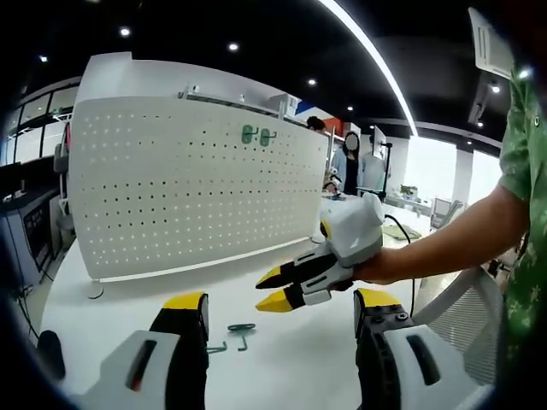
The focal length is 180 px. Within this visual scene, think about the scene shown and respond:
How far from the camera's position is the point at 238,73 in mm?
2400

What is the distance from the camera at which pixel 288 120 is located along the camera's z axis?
9.286 feet

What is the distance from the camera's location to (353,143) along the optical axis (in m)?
2.182

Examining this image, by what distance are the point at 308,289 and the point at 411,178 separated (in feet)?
18.897

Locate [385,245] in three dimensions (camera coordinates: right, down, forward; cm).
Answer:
(43.8, 14.8, 63.7)

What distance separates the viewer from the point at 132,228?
0.881ft

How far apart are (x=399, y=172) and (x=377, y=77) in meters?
3.234

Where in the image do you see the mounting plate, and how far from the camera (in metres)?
(180, 192), 0.325 metres

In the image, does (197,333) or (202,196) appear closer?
(197,333)

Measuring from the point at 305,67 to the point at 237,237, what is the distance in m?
3.393

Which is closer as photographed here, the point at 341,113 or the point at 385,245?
the point at 385,245

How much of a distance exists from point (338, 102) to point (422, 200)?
3045 mm

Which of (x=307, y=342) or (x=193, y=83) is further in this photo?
(x=193, y=83)

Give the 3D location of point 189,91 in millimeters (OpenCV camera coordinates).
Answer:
(-1039, -1378, 1599)

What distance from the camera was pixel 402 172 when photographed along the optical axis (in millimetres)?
4494

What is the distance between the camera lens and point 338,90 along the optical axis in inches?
126.61

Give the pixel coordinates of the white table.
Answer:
[290, 367]

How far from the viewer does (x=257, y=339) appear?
0.741ft

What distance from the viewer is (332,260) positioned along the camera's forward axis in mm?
229
